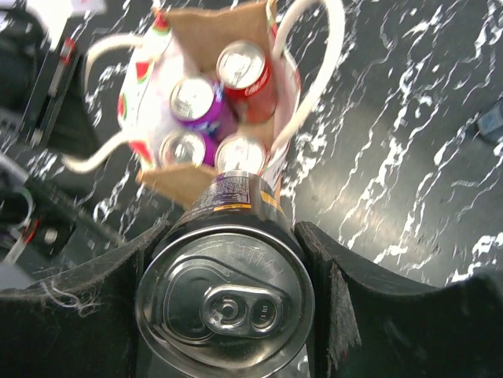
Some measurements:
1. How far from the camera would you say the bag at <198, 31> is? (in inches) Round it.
About 14 inches.
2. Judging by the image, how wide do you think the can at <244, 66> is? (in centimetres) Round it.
About 6 centimetres.
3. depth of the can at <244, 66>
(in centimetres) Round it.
About 35 centimetres.
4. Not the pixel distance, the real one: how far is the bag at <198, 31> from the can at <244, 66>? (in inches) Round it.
About 3 inches.
